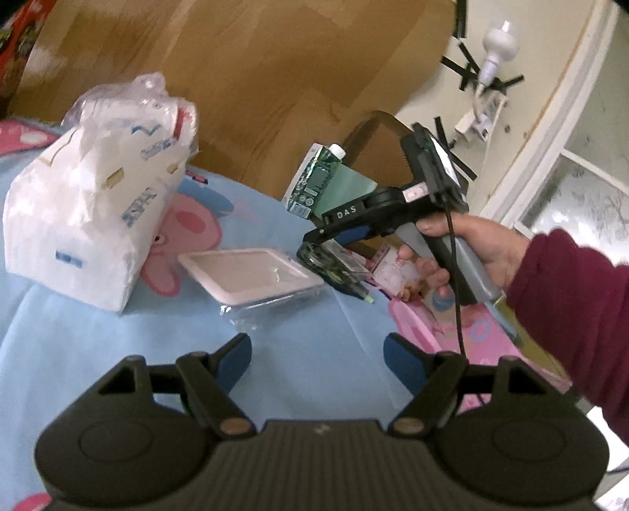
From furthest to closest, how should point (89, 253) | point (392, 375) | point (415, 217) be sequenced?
point (415, 217)
point (392, 375)
point (89, 253)

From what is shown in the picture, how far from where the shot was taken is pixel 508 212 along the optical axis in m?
0.692

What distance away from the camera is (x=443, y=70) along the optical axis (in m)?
0.455

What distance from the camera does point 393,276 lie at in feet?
1.221

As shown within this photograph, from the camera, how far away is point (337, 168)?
0.454 metres

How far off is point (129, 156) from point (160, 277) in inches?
3.16

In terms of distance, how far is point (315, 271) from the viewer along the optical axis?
297 mm

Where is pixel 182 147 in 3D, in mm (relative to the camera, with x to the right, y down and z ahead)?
(-121, -106, 217)

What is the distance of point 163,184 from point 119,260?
0.079 metres

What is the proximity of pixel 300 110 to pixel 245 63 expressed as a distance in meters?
0.127

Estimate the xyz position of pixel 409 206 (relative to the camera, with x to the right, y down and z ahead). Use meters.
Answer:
(0.087, -0.064, 0.280)

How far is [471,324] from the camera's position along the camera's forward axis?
1.087 ft

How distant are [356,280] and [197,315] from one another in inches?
7.49

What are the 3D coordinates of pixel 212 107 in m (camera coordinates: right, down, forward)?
(-0.174, -0.256, 0.387)

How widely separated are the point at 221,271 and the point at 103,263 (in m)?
0.088

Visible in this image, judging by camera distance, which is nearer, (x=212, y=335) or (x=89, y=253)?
(x=89, y=253)

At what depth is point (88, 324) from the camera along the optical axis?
0.359 feet

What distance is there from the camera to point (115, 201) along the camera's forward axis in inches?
4.47

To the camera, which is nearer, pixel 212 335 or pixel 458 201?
pixel 212 335

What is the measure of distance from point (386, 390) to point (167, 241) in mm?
203

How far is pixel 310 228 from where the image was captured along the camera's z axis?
43.6 centimetres

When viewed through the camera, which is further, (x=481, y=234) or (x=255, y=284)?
(x=481, y=234)

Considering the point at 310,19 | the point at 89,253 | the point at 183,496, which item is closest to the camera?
the point at 183,496
